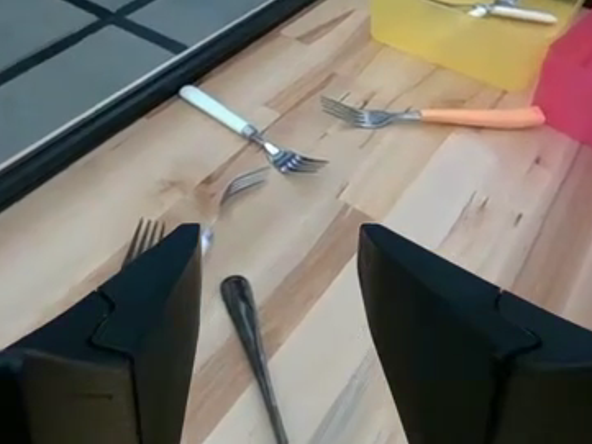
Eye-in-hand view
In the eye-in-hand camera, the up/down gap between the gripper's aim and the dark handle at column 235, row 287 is 14.8cm down.
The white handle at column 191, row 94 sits 39.9cm from the gripper's fingertips.
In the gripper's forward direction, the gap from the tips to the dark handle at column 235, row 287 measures 20.6cm.
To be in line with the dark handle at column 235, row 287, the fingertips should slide 0.9cm to the left.
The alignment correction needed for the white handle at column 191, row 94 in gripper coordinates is 5.0cm to the left and 6.0cm down.
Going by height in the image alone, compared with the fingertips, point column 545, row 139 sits higher.
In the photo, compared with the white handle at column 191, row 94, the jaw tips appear lower.
